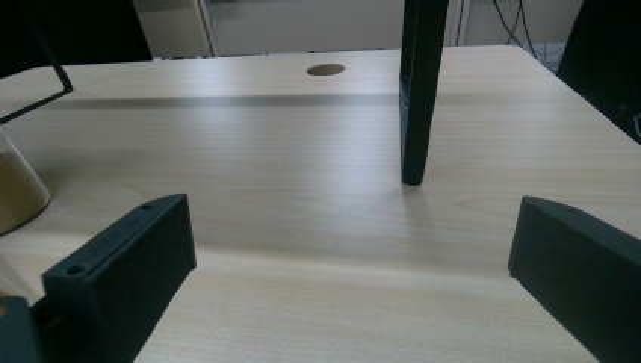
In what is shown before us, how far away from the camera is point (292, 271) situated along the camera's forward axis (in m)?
0.149

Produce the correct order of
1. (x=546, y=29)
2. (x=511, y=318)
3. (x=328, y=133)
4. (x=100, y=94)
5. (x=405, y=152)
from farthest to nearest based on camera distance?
(x=546, y=29) > (x=100, y=94) > (x=328, y=133) > (x=405, y=152) > (x=511, y=318)

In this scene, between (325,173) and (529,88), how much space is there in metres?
0.220

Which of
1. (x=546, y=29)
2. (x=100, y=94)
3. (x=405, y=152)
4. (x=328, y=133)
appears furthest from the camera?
(x=546, y=29)

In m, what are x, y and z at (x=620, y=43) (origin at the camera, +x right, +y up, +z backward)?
(0.855, 0.393, -0.932)

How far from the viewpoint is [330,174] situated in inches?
8.23

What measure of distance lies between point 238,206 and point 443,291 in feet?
0.386

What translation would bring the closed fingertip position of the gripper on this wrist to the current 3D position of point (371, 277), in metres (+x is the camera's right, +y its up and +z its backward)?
(0.013, -0.035, -0.030)

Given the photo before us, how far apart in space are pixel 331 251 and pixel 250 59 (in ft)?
1.227

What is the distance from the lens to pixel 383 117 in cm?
27.1

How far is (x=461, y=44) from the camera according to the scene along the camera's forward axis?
54.79 inches

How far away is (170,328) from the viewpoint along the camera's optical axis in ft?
0.426

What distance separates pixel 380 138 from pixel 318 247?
114 mm

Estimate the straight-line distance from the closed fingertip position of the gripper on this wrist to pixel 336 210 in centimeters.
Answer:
6.9

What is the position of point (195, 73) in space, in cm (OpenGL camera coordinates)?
(-16.2, 14.0, -42.6)

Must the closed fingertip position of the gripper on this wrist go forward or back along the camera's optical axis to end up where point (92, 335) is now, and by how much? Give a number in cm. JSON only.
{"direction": "back", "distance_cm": 5.8}

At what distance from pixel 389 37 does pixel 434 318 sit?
1547 mm

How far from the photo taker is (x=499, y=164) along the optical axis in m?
0.203

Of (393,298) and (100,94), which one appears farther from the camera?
(100,94)

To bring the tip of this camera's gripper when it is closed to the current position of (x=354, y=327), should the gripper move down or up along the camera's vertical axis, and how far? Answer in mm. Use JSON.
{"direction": "down", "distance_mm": 49}

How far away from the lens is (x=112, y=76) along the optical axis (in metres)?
0.448

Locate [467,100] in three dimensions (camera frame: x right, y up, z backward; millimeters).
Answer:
(128, 70, -285)

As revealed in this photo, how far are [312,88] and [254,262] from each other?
22.9 centimetres

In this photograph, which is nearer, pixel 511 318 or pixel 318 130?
pixel 511 318

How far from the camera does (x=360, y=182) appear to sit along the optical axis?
0.657 ft

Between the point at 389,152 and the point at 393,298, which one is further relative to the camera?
the point at 389,152

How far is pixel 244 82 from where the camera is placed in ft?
1.229
